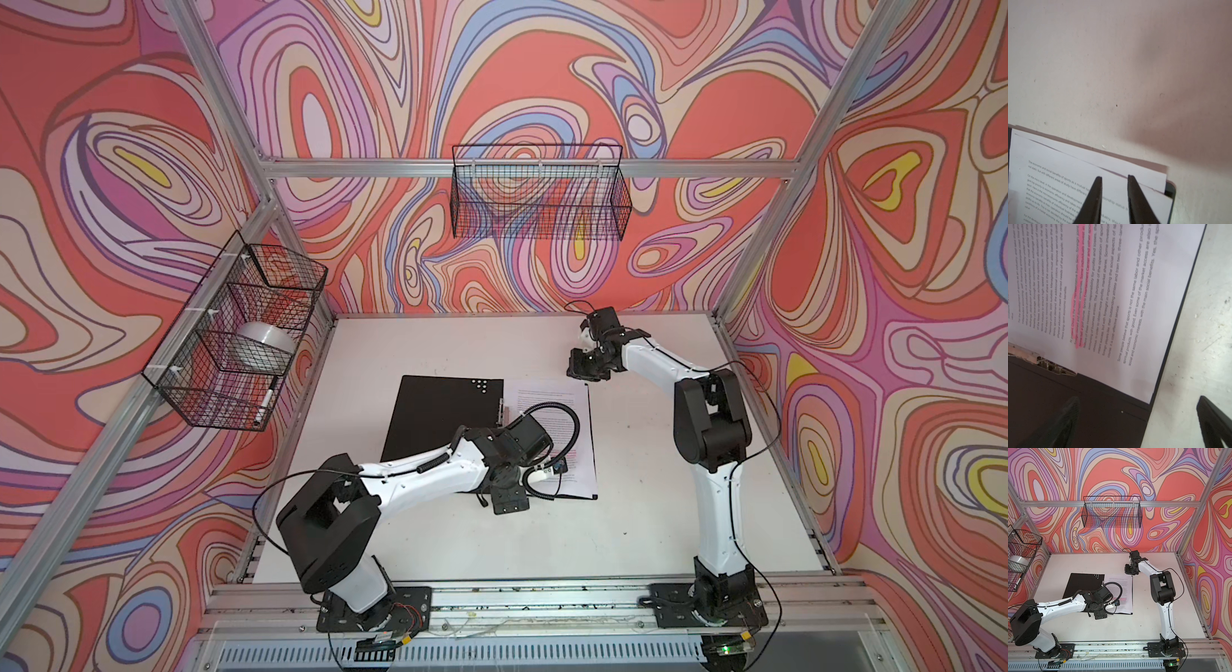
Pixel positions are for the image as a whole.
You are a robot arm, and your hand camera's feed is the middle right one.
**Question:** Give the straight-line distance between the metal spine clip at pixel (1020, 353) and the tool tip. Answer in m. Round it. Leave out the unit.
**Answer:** 0.19

